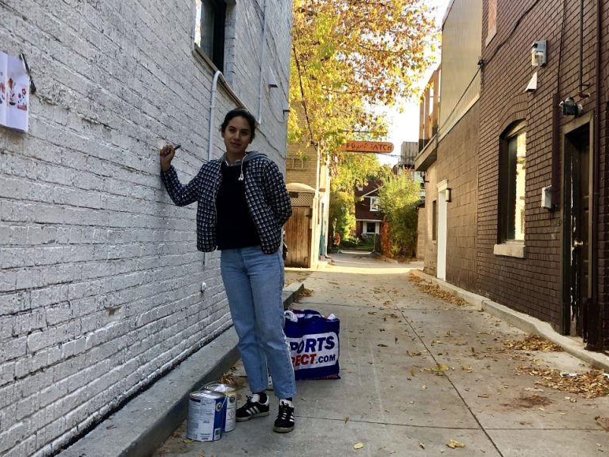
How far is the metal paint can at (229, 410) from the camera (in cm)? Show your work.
Edges: (210, 382), (233, 429)
Actual size ≈ 31.6 cm
Apparent size = √((233 − 210)² + (429 − 382)²) = 52 px
Focal length ≈ 550 px
Distance = focal length × actual size / apparent size = 550 × 31.6 / 52 = 334.2 cm
